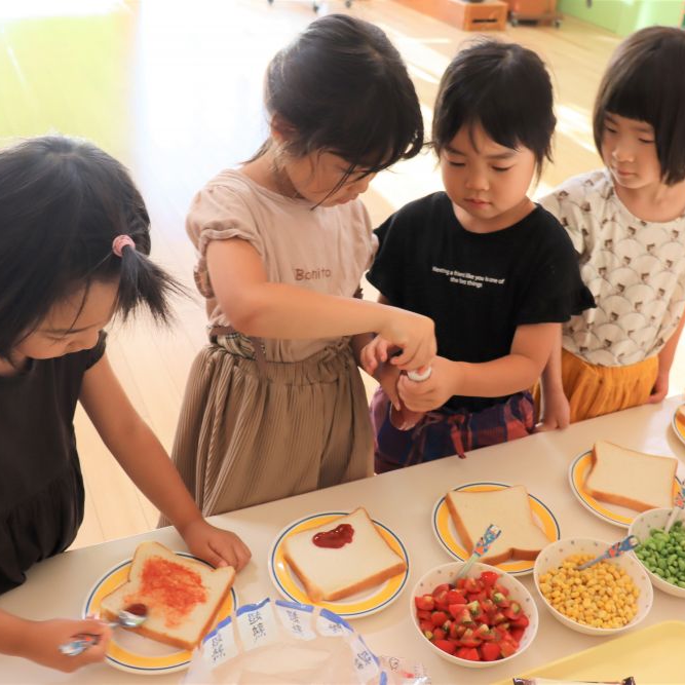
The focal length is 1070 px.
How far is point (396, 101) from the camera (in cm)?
121.8
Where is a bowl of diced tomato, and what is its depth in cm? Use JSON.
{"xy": [473, 614], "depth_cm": 117.8}
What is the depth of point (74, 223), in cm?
107.0
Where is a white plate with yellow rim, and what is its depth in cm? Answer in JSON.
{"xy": [136, 644], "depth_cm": 113.7}
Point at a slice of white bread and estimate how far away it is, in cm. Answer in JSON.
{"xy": [170, 595], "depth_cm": 118.3}
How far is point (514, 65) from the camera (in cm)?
136.2
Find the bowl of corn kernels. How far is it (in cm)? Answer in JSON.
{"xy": [592, 586], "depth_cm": 124.1}
